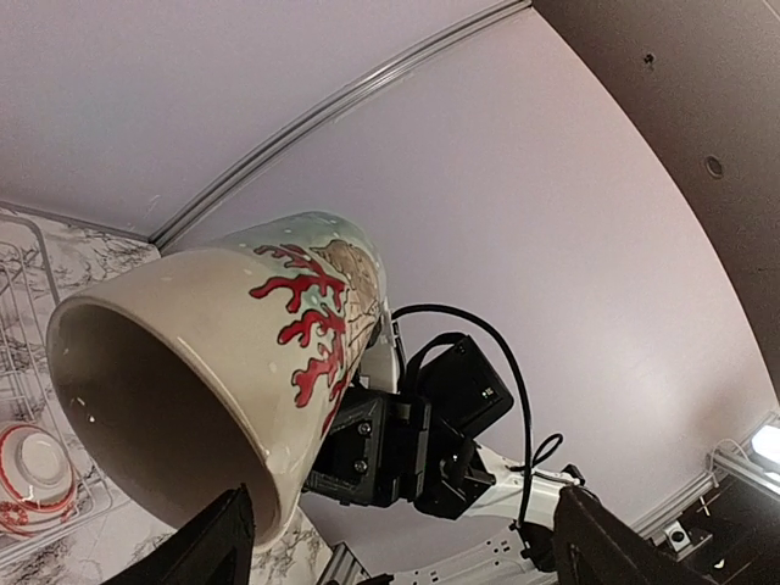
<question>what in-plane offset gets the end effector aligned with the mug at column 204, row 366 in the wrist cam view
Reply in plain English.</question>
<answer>The in-plane displacement between the gripper axis and the mug at column 204, row 366 amounts to 4 cm left and 4 cm up.</answer>
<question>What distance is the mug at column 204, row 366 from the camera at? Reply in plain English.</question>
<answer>Looking through the camera, the mug at column 204, row 366 is about 8 cm away.</answer>
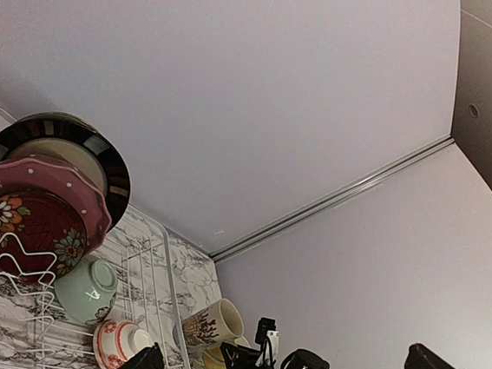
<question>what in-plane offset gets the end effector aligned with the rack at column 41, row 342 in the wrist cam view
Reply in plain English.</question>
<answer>The in-plane displacement between the gripper axis and the rack amounts to 33 cm left and 19 cm down.</answer>
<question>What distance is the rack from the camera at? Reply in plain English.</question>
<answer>Looking through the camera, the rack is about 29 cm away.</answer>
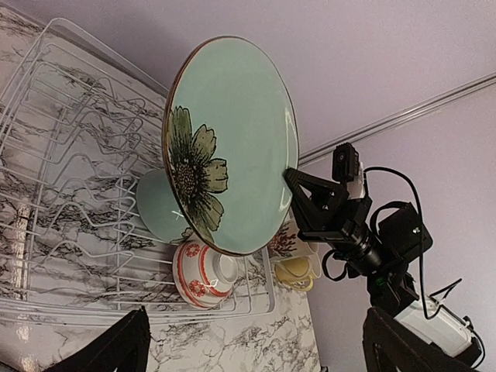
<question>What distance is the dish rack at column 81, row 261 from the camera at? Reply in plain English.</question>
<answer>Looking through the camera, the dish rack is about 26 cm away.</answer>
